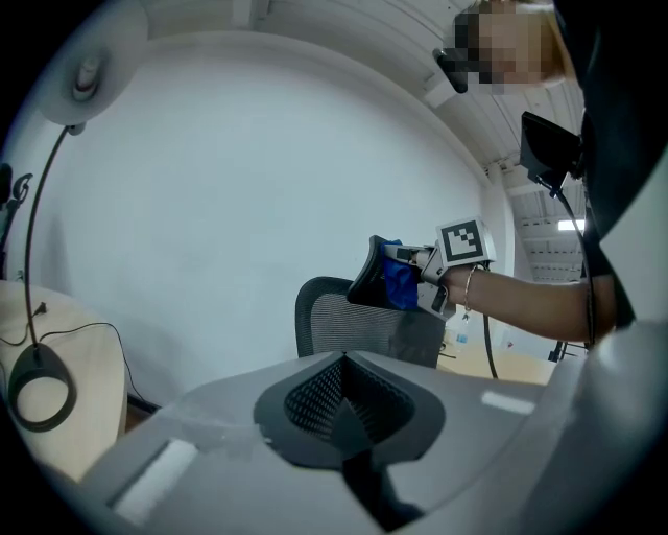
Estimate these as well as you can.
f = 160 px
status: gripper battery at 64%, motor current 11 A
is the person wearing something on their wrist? yes, a bracelet
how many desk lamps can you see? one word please one
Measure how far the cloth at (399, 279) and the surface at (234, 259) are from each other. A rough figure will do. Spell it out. Sixty-two centimetres
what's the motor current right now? the motor current is 11 A.
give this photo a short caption wiping down in a white-walled office
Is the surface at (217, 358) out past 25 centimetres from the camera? Yes
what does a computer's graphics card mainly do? it handles drawing images and video so they can be shown on the screen.
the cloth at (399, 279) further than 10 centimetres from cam Yes
